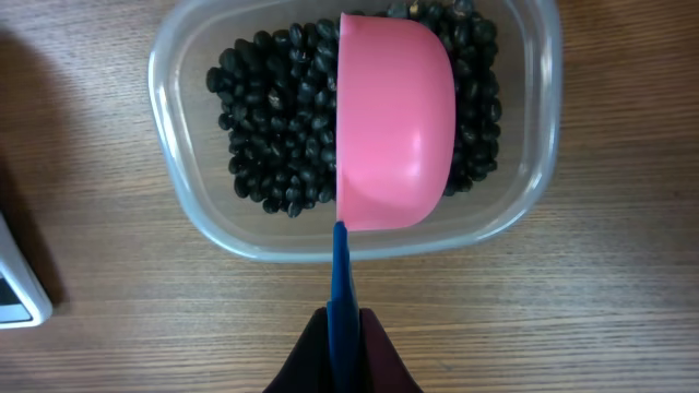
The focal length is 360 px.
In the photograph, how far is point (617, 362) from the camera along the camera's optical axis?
255 mm

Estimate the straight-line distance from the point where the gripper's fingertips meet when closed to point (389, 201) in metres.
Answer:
0.045

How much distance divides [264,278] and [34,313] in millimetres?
174

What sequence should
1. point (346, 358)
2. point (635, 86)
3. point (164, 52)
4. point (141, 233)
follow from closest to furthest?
point (346, 358) → point (164, 52) → point (635, 86) → point (141, 233)

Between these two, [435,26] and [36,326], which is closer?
[435,26]

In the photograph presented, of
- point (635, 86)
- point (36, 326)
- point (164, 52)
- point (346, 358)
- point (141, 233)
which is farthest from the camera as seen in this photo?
point (36, 326)

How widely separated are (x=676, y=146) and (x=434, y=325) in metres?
0.185

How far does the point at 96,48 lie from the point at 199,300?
0.591 ft

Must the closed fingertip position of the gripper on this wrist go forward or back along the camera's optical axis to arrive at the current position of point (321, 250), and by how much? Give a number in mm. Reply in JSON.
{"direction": "forward", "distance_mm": 67}

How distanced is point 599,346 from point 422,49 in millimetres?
259

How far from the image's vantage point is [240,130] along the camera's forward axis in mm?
176

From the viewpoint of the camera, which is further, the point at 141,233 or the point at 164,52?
the point at 141,233

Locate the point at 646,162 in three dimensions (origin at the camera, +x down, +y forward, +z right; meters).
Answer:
(-0.020, 0.207, 0.177)

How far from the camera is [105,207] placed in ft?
0.803

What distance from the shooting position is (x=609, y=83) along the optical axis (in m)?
0.195

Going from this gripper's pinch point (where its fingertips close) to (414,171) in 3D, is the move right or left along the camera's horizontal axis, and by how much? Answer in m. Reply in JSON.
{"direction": "right", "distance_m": 0.023}

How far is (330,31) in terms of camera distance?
15.5 cm

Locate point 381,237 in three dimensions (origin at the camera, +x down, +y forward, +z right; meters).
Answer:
(0.019, 0.164, 0.017)

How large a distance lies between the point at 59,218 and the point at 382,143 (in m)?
0.258

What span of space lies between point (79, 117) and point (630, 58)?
0.328 meters

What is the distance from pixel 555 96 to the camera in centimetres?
13.1

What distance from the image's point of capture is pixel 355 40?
0.116 metres

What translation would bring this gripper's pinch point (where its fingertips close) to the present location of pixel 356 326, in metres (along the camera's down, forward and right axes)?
(-0.007, -0.019, 0.002)

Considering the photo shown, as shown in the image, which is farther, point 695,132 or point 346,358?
point 695,132

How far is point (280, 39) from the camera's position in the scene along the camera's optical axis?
163 millimetres

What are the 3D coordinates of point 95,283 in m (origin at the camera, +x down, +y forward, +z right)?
(0.066, 0.267, -0.190)

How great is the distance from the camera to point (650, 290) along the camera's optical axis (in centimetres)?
23.4
